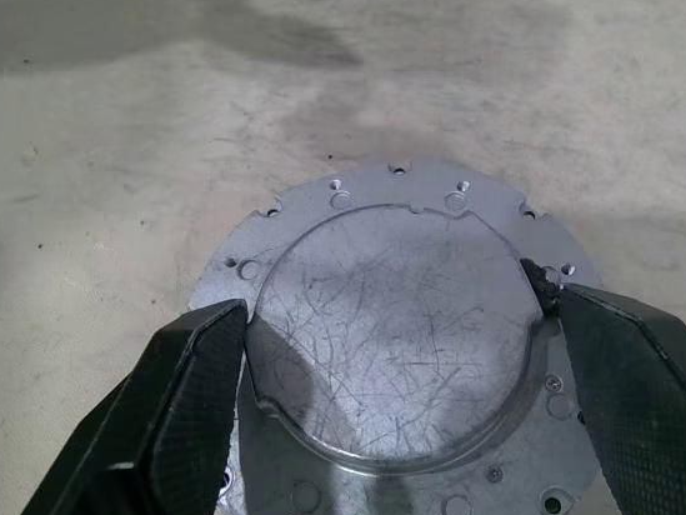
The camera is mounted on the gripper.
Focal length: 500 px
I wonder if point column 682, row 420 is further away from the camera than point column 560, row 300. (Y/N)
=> N
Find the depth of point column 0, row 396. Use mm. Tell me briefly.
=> Roughly 137 millimeters.
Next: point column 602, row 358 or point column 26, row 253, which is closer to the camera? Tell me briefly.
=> point column 602, row 358
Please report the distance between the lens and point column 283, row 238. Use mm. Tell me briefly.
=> Around 115 millimeters.
